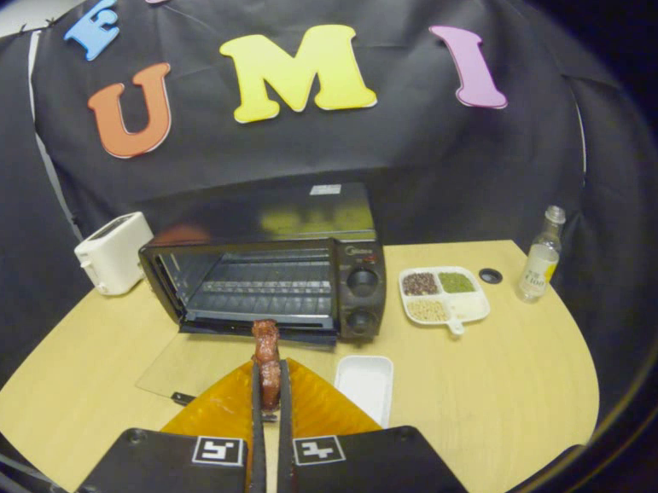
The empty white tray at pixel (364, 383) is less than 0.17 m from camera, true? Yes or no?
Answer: No
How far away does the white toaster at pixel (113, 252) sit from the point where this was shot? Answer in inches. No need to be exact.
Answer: ~19 in
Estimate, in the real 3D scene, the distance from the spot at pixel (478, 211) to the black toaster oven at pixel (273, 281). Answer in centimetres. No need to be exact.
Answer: ~59 cm
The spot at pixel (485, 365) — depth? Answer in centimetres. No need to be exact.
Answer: ~32 cm
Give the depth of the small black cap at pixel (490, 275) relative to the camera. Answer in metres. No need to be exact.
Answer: ~0.50 m
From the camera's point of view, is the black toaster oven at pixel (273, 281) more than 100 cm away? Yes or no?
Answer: No
